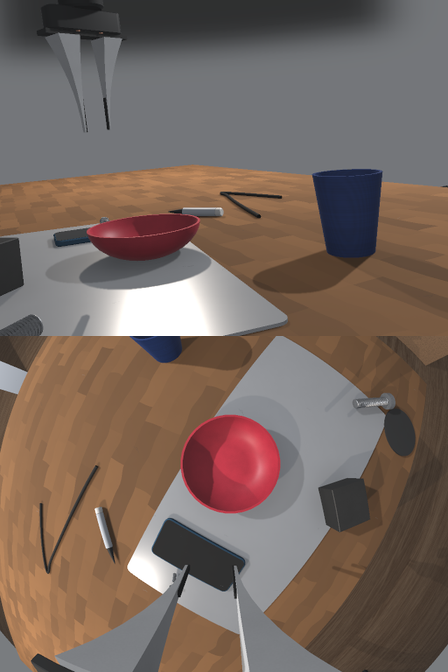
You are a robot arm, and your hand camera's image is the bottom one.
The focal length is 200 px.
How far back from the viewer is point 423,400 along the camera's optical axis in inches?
9.87

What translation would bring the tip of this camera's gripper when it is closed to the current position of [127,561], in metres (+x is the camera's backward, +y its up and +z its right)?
(-0.167, -0.052, -0.160)

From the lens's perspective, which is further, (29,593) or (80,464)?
(29,593)

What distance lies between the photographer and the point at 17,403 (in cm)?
28.9

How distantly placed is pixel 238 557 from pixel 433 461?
5.968ft

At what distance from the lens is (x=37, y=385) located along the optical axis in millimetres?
282

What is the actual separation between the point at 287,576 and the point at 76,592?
1.465 ft

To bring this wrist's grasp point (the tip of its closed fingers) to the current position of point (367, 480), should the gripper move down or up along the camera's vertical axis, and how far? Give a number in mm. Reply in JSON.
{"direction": "up", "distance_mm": 90}

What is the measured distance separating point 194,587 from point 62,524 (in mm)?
296

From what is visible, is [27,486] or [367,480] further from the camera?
[27,486]

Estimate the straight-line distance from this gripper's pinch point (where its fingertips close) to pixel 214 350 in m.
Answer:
0.324

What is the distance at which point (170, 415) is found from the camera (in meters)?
0.287

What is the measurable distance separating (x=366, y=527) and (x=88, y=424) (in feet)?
1.738

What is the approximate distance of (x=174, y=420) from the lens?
0.287 m

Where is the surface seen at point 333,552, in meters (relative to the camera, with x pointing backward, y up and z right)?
(-0.305, -0.083, 0.185)

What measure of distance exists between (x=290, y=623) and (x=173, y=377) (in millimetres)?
481

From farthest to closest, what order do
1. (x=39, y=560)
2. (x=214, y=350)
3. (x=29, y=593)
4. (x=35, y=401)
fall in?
(x=29, y=593) → (x=39, y=560) → (x=35, y=401) → (x=214, y=350)

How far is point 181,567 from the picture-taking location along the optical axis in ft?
1.007

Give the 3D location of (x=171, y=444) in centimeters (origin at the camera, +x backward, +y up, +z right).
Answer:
(-29.3, 9.0, -7.9)

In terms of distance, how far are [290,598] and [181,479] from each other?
0.275 metres

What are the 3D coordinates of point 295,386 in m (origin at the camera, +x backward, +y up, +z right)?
(-0.269, 0.184, 0.113)

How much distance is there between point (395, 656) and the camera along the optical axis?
1236 millimetres

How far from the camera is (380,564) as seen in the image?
1094 millimetres

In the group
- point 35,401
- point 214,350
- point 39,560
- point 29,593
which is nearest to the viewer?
point 214,350

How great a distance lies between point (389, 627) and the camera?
3.844 ft

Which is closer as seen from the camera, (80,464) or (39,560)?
(80,464)
